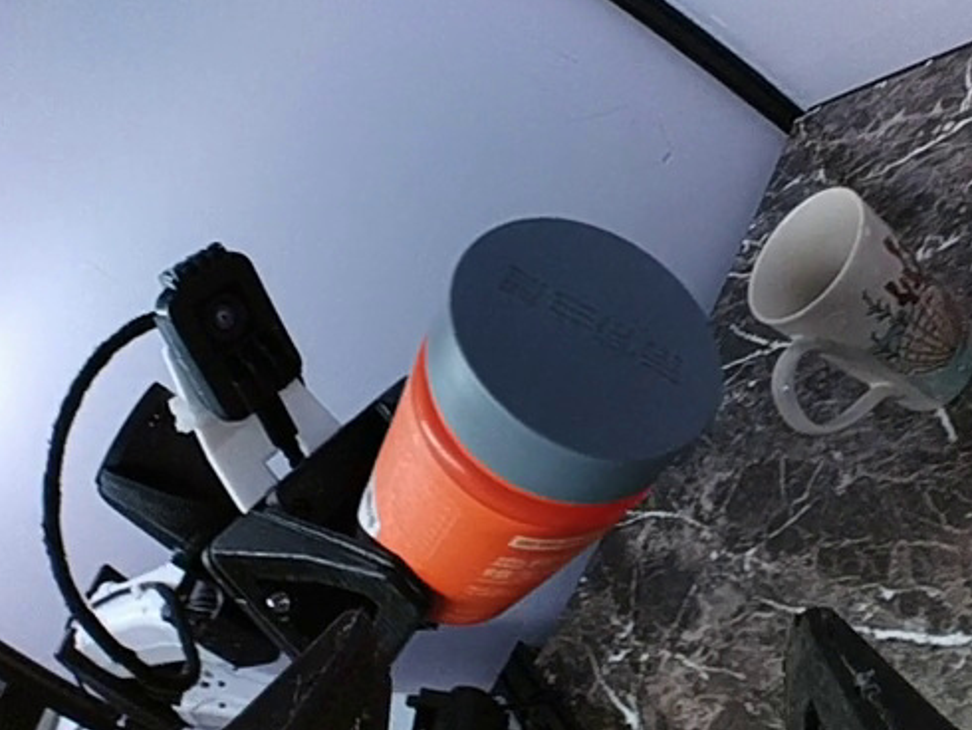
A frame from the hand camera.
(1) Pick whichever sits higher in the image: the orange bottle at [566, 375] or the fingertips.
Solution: the orange bottle at [566, 375]
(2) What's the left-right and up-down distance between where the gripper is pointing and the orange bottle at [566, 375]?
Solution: left: 0.1 inches; up: 1.3 inches
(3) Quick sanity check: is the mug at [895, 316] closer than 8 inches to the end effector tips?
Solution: no
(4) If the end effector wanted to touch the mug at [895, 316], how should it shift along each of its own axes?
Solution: right: 6.7 inches; down: 2.7 inches; forward: 9.9 inches
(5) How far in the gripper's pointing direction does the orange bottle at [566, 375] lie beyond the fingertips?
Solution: 1.0 inches
